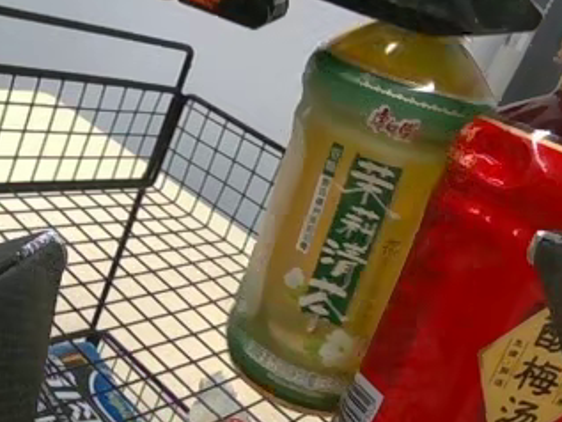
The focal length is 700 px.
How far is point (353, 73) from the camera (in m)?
0.20
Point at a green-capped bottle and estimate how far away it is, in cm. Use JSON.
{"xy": [390, 93], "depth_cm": 19.4}
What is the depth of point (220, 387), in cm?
33.3
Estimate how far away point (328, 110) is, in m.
0.20
